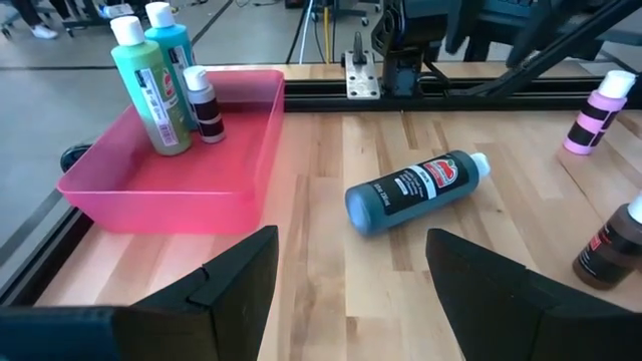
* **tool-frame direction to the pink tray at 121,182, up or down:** down
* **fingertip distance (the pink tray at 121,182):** 14.4 inches
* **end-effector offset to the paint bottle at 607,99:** 12.2 inches to the right, 0.8 inches up, 11.0 inches forward
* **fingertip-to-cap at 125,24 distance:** 14.2 inches
